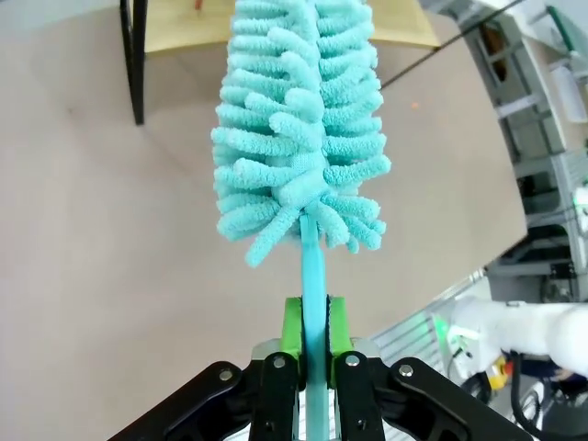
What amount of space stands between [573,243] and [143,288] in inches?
71.90

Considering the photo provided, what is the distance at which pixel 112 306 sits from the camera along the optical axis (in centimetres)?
35.6

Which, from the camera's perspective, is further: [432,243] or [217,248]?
[432,243]

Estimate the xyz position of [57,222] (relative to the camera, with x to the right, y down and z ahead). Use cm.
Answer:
(-29.1, -0.4, 33.7)

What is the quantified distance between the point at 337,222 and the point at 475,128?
2.293 ft

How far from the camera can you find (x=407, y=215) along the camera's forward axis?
0.544 meters

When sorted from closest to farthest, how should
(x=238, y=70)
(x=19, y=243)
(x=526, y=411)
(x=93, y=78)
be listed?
(x=238, y=70) < (x=19, y=243) < (x=93, y=78) < (x=526, y=411)

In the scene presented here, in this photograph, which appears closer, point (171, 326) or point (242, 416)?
point (242, 416)

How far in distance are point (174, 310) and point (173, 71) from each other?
323 millimetres

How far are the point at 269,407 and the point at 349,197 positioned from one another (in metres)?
0.087

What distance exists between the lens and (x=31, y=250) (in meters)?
0.319

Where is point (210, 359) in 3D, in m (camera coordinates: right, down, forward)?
(-0.108, 0.172, 0.397)

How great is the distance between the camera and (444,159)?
1.962ft

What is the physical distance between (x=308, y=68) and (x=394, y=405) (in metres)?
0.121

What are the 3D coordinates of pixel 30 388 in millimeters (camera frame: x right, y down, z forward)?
(-341, 210, 294)

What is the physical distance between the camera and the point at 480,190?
2.091 feet

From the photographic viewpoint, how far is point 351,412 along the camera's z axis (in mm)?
79

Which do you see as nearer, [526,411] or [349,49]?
[349,49]

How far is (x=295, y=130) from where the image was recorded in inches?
4.44

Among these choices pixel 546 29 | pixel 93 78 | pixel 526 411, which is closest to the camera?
pixel 93 78

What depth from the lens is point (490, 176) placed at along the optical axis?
26.00 inches

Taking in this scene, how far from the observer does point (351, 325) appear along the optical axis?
0.481m

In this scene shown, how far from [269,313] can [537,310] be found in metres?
0.573
